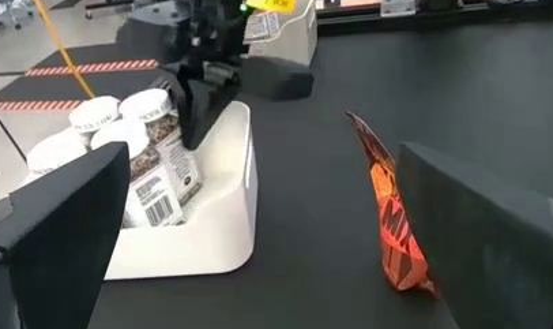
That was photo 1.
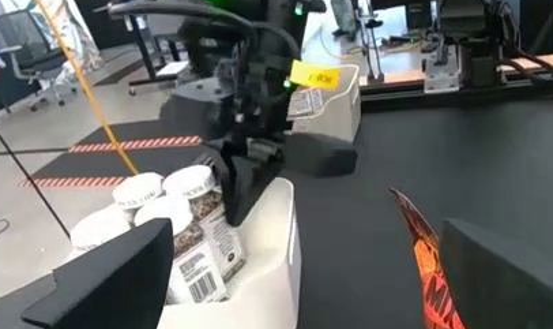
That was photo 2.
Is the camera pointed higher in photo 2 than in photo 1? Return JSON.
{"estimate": "yes"}
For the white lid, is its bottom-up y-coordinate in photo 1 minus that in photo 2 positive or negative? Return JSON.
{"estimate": "positive"}
